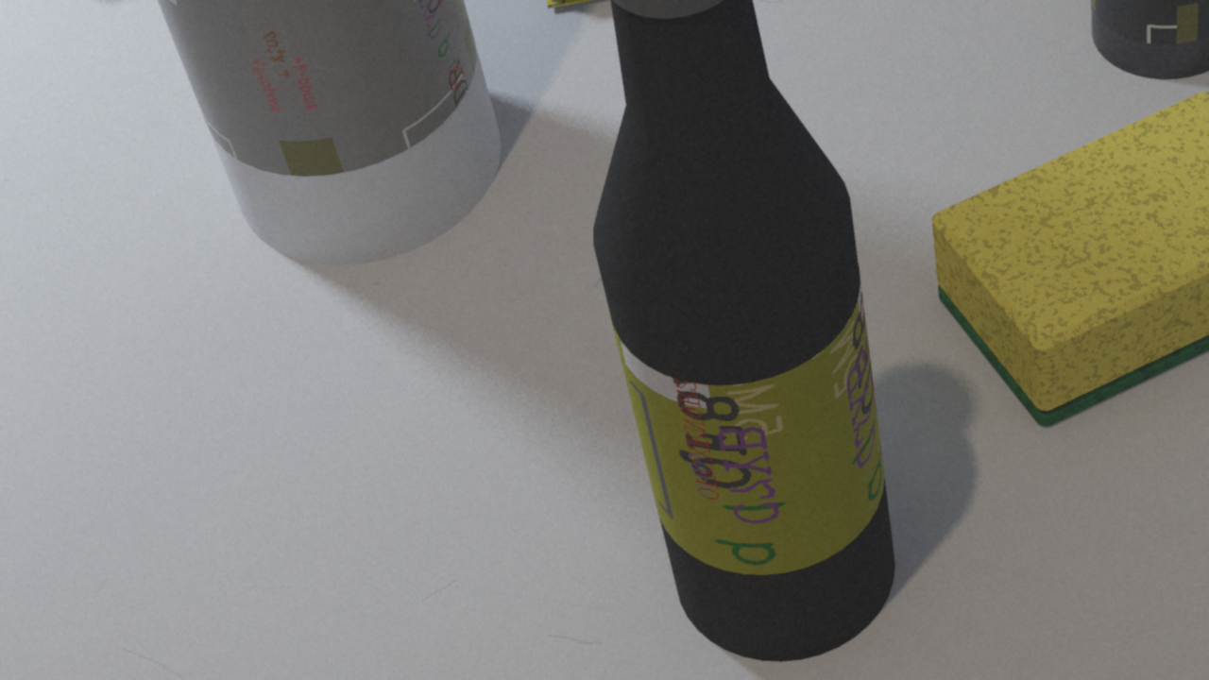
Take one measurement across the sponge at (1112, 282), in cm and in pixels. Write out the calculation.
Real size ≈ 6.8 cm
Edges: (1056, 157), (1155, 375)
Size in pixels = √((1155 − 1056)² + (375 − 157)²) = 239 px
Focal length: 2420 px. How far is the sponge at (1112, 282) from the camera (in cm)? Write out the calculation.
Depth = focal length × real size ÷ size in pixels = 2420 × 6.8 ÷ 239 = 68.9 cm
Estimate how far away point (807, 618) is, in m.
0.627
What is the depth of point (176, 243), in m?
0.782
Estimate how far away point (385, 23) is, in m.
0.700
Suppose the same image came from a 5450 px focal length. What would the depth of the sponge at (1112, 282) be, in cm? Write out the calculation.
Depth = focal length × real size ÷ size in pixels = 5450 × 6.8 ÷ 239 = 155.1 cm
